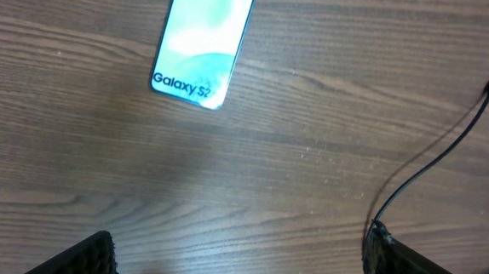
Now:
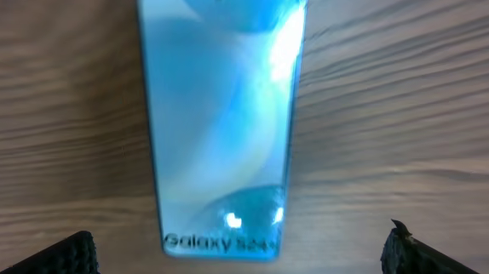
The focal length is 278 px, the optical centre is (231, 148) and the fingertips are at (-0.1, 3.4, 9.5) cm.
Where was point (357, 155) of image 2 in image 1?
[275, 56]
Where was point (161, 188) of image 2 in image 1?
[164, 41]
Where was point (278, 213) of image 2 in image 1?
[227, 74]
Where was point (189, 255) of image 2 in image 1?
[166, 92]
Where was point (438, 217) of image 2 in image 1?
[309, 108]
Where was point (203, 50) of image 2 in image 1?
out of view
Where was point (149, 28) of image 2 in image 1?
out of view
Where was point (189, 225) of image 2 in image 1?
[172, 71]
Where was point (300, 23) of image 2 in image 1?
out of view
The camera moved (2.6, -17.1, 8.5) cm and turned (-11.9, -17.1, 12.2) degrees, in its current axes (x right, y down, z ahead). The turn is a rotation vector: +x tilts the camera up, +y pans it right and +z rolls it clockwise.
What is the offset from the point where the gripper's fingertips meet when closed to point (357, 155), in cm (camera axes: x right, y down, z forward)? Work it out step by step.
In image 1: (275, 56)
Lens distortion: small
With the camera's turn undone = (275, 56) rotated by (11.9, 17.1, -12.2) degrees = (344, -46)
Parallax in y = -46 − 155 = -201 px
Pixels from centre = -46 − 148 = -194 px
Depth = (focal length × move down − pixels from centre × move ahead) / parallax = (278 × (-17.1) − (-194) × 8.5) / (-201) = (-4753.8 − (-1649)) / (-201) = -3104.8 / (-201) = 15.4 cm
Right of the camera = (x − centre x) × depth / focal length = (357 − 231) × 15.4 / 278 = 7.0 cm
Down from the camera = (y − centre y) × depth / focal length = (155 − 148) × 15.4 / 278 = 0.4 cm
Offset = (right, down, depth) − fingertips = (7.0, 0.4, 15.4) − (-0.1, 3.4, 9.5) = (7.1, -3.0, 5.9) cm
Would closing now pinch that exact spot? no
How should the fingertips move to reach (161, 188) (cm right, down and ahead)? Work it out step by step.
In image 1: (164, 41)
Lens distortion: small
With the camera's turn undone = (164, 41) rotated by (11.9, 17.1, -12.2) degrees = (217, -16)
Parallax in y = -16 − 188 = -204 px
Pixels from centre = -16 − 148 = -164 px
Depth = (focal length × move down − pixels from centre × move ahead) / parallax = (278 × (-17.1) − (-164) × 8.5) / (-204) = (-4753.8 − (-1394)) / (-204) = -3359.8 / (-204) = 16.5 cm
Right of the camera = (x − centre x) × depth / focal length = (161 − 231) × 16.5 / 278 = -4.2 cm
Down from the camera = (y − centre y) × depth / focal length = (188 − 148) × 16.5 / 278 = 2.4 cm
Offset = (right, down, depth) − fingertips = (-4.2, 2.4, 16.5) − (-0.1, 3.4, 9.5) = (-4.1, -1.0, 7.0) cm
Would closing now pinch that exact spot? no
